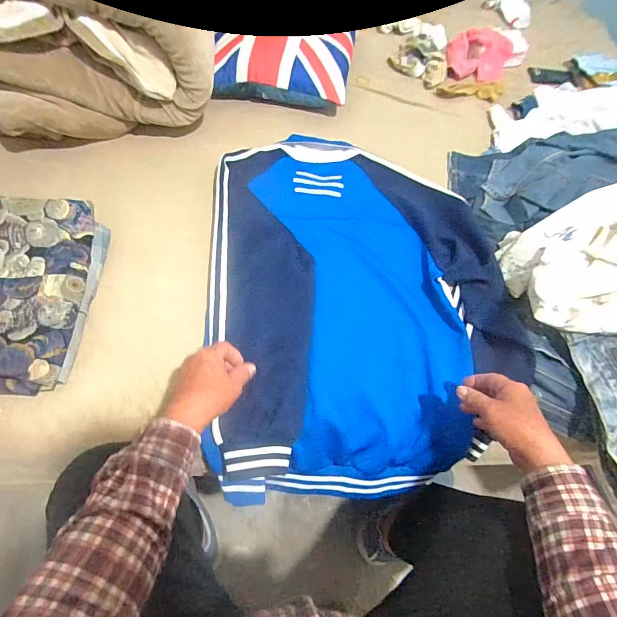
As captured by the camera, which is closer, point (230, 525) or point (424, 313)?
point (424, 313)

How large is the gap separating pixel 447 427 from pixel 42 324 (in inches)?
25.23

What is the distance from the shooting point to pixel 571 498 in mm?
371

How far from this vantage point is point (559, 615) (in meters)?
0.333

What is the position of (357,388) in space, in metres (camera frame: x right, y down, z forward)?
(0.082, 0.132, 0.609)

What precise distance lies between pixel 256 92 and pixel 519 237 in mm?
670

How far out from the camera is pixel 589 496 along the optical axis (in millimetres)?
371

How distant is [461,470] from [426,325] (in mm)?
436

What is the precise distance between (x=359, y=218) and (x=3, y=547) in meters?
1.031

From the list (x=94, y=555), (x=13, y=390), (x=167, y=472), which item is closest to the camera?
(x=94, y=555)

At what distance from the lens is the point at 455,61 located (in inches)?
39.91

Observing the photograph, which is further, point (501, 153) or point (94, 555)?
point (501, 153)

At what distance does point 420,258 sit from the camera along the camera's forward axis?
69.1 cm

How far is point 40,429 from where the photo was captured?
541 millimetres

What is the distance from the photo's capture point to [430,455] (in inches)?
22.82

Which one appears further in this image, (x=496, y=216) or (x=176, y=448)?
(x=496, y=216)

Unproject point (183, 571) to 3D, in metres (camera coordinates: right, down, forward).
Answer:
(-0.226, 0.477, 0.667)

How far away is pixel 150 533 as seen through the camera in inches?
13.69

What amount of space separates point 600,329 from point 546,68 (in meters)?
0.870

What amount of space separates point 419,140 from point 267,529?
3.179ft

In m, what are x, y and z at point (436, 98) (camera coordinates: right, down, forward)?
(0.338, -0.552, 0.970)

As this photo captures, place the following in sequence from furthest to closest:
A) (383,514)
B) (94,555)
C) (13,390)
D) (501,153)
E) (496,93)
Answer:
(496,93), (501,153), (383,514), (13,390), (94,555)

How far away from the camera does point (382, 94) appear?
0.971 metres
